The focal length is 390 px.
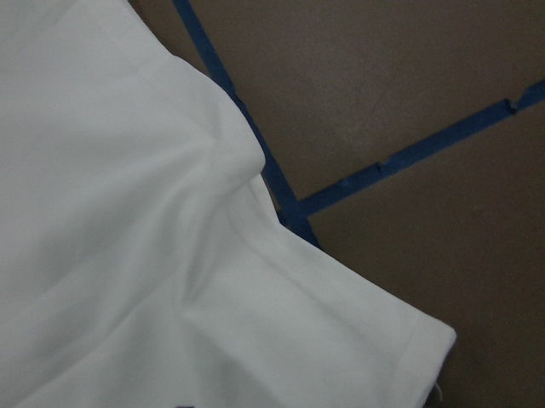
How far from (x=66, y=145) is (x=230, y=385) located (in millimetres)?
174

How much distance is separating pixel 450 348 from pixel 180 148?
0.557 feet

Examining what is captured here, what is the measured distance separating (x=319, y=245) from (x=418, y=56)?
0.123m

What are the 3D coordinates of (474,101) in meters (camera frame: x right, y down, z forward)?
(0.106, -0.053, 0.207)

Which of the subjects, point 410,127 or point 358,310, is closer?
point 358,310

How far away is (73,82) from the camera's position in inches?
10.39

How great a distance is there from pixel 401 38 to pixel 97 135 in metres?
0.191

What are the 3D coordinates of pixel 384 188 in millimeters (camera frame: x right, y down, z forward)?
(56, -7, 200)

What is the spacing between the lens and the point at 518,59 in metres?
0.211

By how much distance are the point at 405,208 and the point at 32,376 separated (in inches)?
8.04

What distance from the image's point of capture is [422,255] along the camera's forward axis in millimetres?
186

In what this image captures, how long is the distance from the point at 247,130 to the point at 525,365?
169 mm

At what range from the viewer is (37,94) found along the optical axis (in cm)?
26.6

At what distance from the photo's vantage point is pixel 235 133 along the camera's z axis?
215 mm

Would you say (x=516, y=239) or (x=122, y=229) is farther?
(x=122, y=229)

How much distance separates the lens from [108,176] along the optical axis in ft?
0.753

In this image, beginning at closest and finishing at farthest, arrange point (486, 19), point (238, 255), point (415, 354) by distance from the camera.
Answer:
point (415, 354) → point (238, 255) → point (486, 19)

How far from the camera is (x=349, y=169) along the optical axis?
207 millimetres

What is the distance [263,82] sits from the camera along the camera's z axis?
0.236 meters

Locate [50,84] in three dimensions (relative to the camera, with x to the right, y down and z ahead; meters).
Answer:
(-0.152, -0.081, 0.267)

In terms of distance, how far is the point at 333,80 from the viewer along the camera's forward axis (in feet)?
0.747

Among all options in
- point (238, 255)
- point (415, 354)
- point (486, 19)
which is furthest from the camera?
point (486, 19)

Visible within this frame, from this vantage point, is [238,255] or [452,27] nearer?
[238,255]
